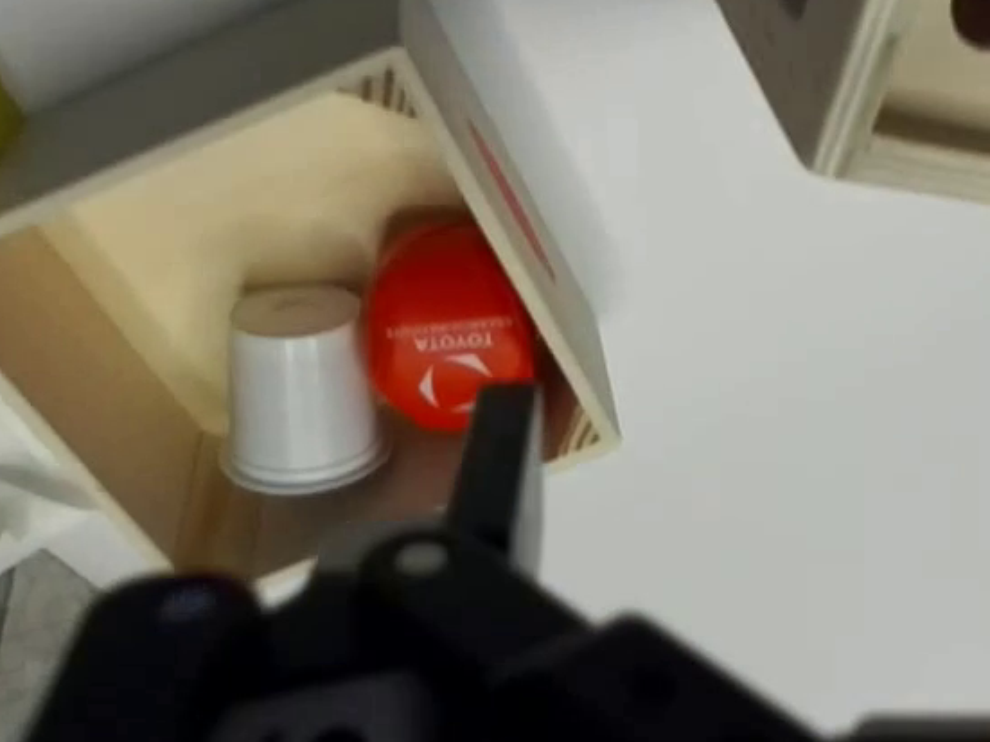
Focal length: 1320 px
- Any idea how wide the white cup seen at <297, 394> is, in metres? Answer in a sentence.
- The true width of the white cup seen at <297, 394> is 0.038 m.
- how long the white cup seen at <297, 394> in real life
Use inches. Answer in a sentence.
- The real-world length of the white cup seen at <297, 394> comes to approximately 2.3 in.
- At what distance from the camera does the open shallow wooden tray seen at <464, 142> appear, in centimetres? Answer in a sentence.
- From the viewpoint of this photo, the open shallow wooden tray seen at <464, 142> is 31.8 cm away.
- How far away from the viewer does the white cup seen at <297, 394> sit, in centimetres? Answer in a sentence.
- The white cup seen at <297, 394> lies at roughly 35.5 cm from the camera.
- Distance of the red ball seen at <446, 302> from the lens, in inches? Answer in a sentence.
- Measured from the camera, the red ball seen at <446, 302> is 13.8 in away.
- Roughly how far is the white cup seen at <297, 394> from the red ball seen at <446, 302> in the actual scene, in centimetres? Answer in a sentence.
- The direct distance between the white cup seen at <297, 394> and the red ball seen at <446, 302> works out to 4.8 cm.
